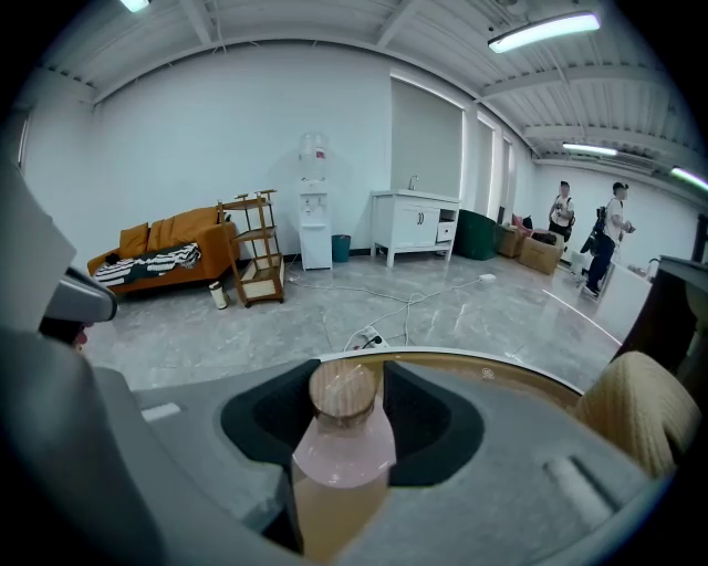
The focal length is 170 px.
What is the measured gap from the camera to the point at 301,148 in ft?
4.081

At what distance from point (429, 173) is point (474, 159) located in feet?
3.429

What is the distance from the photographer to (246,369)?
23.73 inches

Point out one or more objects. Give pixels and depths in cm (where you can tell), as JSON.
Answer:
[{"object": "white cabinet", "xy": [415, 227], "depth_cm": 164.5}, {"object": "orange sofa", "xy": [166, 249]}, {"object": "water dispenser", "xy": [314, 210]}, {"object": "container", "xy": [343, 448]}, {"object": "round wooden stopper", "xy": [344, 392]}, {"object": "wooden trolley", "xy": [257, 249]}]

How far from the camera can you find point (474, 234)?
6.266 feet

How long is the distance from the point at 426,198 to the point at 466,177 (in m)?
1.573

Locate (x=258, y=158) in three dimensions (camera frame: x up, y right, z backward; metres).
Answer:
(1.223, -0.919, -1.345)

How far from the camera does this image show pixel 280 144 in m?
1.350

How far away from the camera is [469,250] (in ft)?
6.789

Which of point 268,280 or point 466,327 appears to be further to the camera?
point 268,280

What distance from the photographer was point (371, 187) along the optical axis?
180.0 cm

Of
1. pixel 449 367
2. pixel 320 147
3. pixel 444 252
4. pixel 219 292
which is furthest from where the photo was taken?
pixel 444 252

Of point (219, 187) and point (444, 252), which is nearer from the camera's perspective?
point (219, 187)

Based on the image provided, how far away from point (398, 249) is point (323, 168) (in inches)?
42.25

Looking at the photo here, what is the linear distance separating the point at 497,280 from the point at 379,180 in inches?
68.38

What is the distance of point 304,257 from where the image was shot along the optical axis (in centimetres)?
156.6

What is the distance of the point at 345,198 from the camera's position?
1773mm

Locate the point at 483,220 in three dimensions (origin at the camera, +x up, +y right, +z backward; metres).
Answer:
(0.757, 1.710, -1.732)
